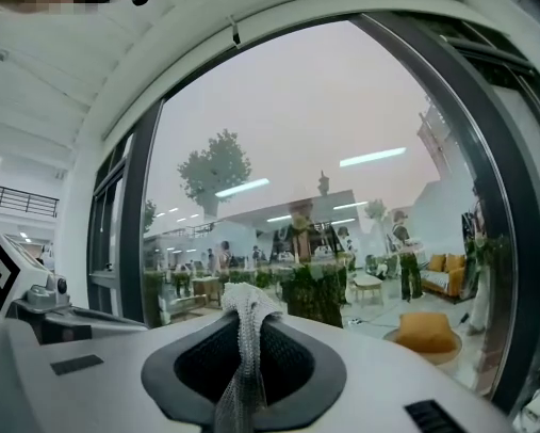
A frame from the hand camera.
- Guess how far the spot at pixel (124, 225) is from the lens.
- 66 cm
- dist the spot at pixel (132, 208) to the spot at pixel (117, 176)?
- 43 cm
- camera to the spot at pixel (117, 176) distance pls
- 86 cm
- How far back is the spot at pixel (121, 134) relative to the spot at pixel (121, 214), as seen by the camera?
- 18 cm
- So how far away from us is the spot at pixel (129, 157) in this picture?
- 76 cm
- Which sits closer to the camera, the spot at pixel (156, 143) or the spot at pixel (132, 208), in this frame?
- The spot at pixel (132, 208)
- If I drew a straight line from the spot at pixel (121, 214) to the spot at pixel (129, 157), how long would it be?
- 38 cm
